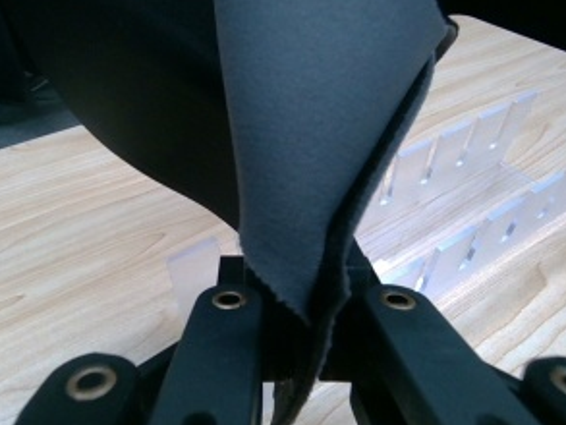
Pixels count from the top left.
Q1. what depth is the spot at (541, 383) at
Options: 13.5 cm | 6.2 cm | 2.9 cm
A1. 6.2 cm

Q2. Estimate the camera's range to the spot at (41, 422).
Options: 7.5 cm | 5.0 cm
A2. 5.0 cm

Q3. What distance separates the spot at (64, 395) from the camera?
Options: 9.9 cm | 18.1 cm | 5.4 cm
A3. 5.4 cm

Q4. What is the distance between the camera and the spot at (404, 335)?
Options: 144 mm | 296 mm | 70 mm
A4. 70 mm

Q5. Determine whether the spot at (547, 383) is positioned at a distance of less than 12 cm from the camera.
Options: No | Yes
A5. Yes

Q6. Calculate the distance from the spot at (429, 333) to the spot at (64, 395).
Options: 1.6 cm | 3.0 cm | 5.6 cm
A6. 5.6 cm

